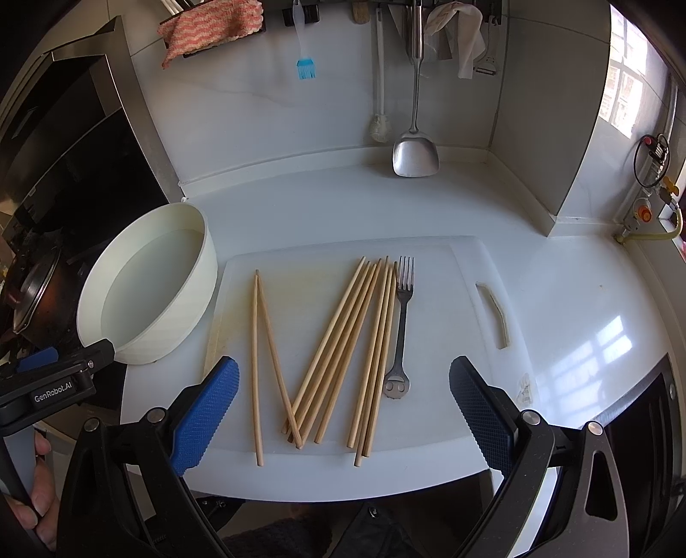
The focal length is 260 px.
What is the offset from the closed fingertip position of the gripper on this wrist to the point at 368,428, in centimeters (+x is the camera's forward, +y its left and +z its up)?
(9.8, -2.1, -9.2)

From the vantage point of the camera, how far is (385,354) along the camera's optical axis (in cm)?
27.0

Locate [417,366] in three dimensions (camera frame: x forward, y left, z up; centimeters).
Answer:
(26.5, -7.7, -7.7)

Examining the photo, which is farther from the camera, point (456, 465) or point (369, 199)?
point (369, 199)

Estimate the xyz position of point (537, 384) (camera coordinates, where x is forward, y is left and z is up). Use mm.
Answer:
(240, -230, -110)

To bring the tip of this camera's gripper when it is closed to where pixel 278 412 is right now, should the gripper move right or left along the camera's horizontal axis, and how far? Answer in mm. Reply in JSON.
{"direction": "left", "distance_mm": 70}

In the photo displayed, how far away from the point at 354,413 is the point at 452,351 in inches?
4.95

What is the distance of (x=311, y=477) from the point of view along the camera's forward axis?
212 mm

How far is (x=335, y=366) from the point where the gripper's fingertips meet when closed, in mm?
142

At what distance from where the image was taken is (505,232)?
38.6 cm

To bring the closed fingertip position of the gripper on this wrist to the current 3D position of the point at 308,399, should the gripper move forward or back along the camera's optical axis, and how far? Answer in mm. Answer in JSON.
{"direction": "forward", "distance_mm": 118}

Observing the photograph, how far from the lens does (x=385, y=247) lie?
362 millimetres

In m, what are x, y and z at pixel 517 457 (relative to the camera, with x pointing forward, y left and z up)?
(0.052, -0.049, -0.047)

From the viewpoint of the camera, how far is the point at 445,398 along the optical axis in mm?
242

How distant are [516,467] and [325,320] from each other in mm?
266

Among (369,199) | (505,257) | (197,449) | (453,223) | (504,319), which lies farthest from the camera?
(369,199)

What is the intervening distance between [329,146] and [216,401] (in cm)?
53.3

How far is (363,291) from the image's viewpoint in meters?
0.31

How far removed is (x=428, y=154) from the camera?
43.6 cm

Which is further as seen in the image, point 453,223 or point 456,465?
point 453,223

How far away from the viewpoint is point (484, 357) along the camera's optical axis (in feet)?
0.86

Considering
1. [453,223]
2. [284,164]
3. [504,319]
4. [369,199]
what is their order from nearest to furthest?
[504,319]
[453,223]
[369,199]
[284,164]

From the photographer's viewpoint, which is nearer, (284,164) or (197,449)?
(197,449)

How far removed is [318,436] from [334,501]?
7.2 cm

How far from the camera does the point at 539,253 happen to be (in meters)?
0.36

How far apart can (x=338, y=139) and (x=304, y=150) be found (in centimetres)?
7.4

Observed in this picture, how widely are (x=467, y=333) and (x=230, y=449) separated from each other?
0.30 metres
